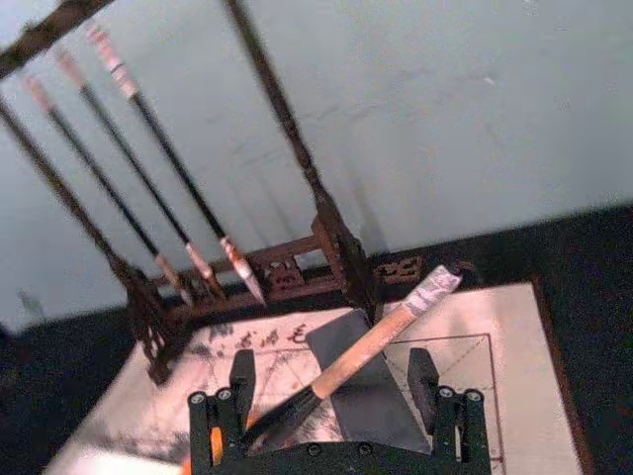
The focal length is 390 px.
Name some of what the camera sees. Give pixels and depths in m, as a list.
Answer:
- brush (381, 337): 0.224 m

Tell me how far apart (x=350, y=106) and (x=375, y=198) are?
0.107 meters

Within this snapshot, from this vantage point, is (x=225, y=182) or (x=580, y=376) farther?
(x=225, y=182)

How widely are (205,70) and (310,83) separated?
11.3 cm

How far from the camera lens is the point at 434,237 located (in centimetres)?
44.9

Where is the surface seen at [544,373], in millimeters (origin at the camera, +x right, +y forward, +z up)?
(158, 265, -93)

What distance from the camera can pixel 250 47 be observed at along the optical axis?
0.264 meters

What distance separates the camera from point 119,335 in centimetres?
59.8

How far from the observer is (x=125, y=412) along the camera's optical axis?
0.433 meters

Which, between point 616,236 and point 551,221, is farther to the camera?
point 551,221

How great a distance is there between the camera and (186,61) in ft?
1.324

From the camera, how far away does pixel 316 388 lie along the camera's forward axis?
9.53 inches

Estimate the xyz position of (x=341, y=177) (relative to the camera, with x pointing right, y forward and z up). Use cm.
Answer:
(3.1, 43.6, 6.7)

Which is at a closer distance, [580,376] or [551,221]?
[580,376]

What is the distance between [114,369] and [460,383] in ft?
1.482

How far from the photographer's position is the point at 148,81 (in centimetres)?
42.8

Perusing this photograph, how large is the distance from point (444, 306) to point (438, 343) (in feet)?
0.142

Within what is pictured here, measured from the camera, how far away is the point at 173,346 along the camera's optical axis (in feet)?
1.512
